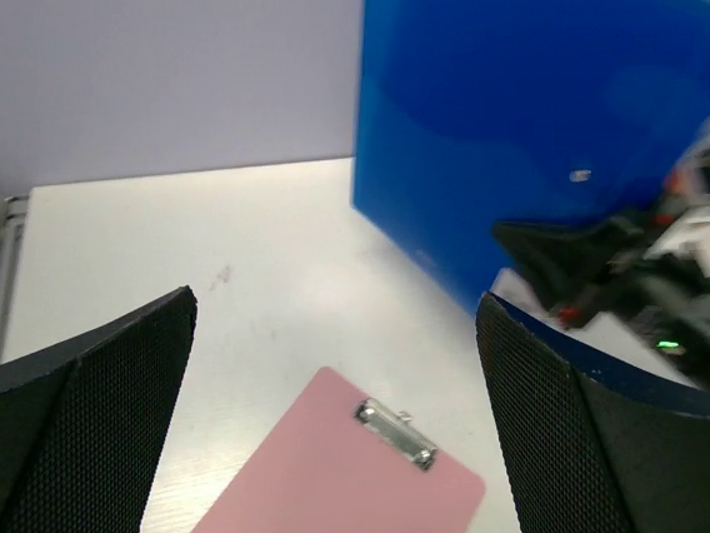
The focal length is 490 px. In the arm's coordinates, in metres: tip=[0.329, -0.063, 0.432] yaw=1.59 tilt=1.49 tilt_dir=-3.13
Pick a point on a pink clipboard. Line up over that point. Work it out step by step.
Pink clipboard: at (341, 468)
Going straight down, the gripper lands at: (310, 493)
Gap right in the image ≈ 0.031 m
Gap up in the image ≈ 0.024 m
Image right, in the arm's axes = (cos(yaw), sin(yaw)) = (cos(1.59), sin(1.59)) = (-0.019, 1.000)
Image up, in the arm's axes = (-sin(yaw), cos(yaw)) = (-1.000, -0.019)
Move = gap right × image right + gap up × image up = 0.031 × (-0.019, 1.000) + 0.024 × (-1.000, -0.019) = (-0.025, 0.031) m
New position = tip + move = (0.329, -0.063) + (-0.025, 0.031) = (0.304, -0.032) m
Distance to move = √((-0.025)² + 0.031²) = 0.040 m
Lined up before the move (within 0.02 m)? 0.040 ≥ 0.02, so no
